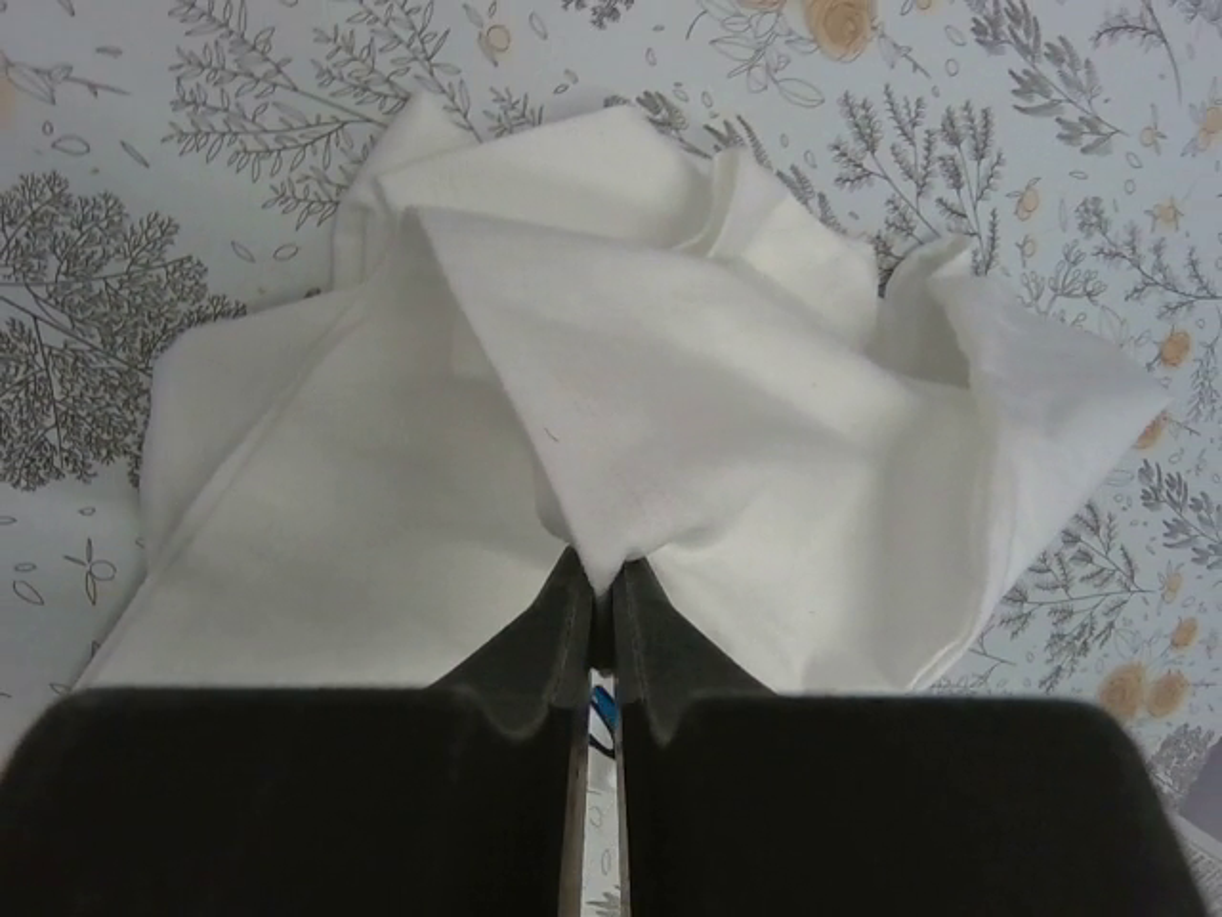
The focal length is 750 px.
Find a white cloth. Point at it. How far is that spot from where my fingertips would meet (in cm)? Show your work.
Where the fingertips would meet: at (604, 563), depth ~ 14.9 cm
White cloth: at (600, 344), depth ~ 19.1 cm
Ahead = object depth - fingertip depth = 19.1 - 14.9 = 4.2 cm
Right of the fingertips ~ -0.1 cm
Down from the fingertips ~ -5.0 cm
Distance = sqrt(ahead**2 + right**2 + down**2) = sqrt(4.2**2 + (-0.1)**2 + (-5.0)**2) = 6.5 cm
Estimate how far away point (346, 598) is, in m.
0.220
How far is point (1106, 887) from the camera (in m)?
0.029
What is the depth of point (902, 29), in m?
0.285
